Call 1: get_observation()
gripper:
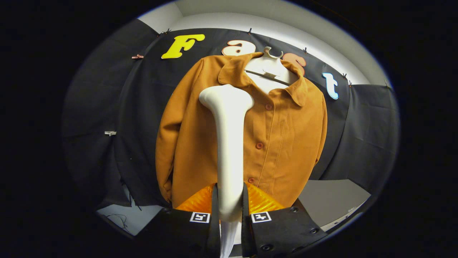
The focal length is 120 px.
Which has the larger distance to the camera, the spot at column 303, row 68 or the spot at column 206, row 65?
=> The spot at column 303, row 68.
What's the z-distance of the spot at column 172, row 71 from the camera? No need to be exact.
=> Around 58 centimetres.
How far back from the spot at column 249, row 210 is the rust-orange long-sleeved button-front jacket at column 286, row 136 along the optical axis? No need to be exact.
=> Around 17 centimetres.
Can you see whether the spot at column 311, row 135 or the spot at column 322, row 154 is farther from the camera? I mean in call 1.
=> The spot at column 322, row 154.
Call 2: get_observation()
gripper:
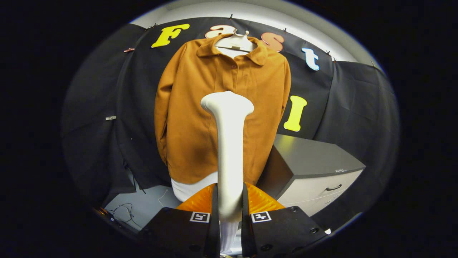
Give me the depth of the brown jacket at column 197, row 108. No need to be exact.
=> Around 34 centimetres.
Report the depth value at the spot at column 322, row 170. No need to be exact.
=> Around 24 centimetres.
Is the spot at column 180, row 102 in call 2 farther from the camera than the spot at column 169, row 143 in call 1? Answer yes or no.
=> Yes.
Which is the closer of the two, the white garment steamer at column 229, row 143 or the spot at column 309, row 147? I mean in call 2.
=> The white garment steamer at column 229, row 143.
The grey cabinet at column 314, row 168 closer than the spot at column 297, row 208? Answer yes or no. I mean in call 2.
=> No.
